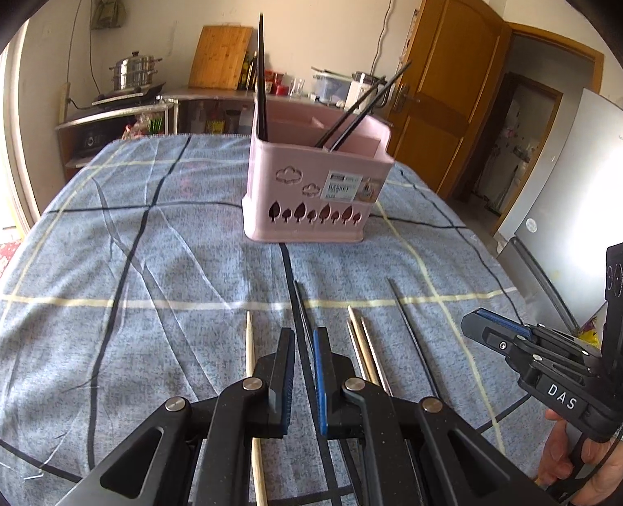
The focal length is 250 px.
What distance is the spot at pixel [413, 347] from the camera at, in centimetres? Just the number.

20.7

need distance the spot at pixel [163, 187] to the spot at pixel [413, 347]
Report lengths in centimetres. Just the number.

36.7

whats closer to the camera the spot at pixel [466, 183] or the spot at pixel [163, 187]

spot at pixel [163, 187]

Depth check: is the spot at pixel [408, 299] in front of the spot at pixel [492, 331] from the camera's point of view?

Nope.

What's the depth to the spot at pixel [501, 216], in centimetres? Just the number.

225.6

